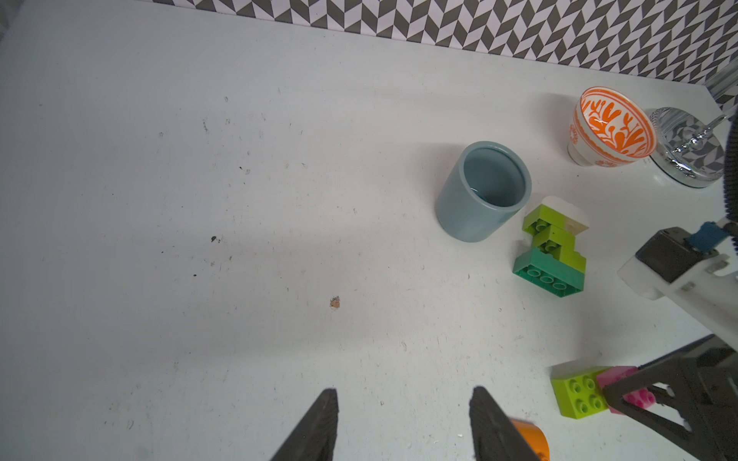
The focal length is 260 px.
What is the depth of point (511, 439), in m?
0.066
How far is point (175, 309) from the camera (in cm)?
22.1
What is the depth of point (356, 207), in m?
0.290
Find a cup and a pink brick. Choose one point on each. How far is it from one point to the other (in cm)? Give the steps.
Cup: pixel (498, 183), depth ≈ 28.1 cm
Pink brick: pixel (639, 397), depth ≈ 22.0 cm
Difference in the image plane ≈ 21.0 cm
Depth difference = 28.1 - 22.0 = 6.1 cm
Distance = √(difference in the image plane² + depth difference²) = √(21.0² + 6.1²) = 21.9 cm
